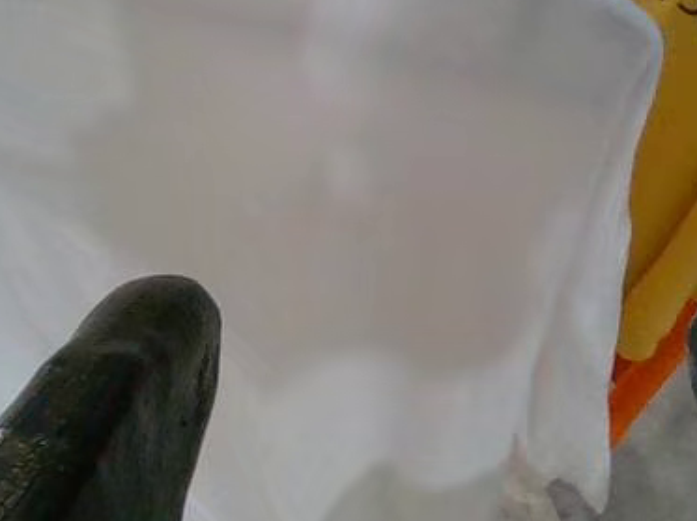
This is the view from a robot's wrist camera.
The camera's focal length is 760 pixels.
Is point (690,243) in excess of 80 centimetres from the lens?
No
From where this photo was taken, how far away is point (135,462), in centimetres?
7.2 centimetres
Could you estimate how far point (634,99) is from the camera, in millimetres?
188 millimetres
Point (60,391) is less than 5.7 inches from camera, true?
Yes
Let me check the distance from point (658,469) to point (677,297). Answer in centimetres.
52.4 centimetres
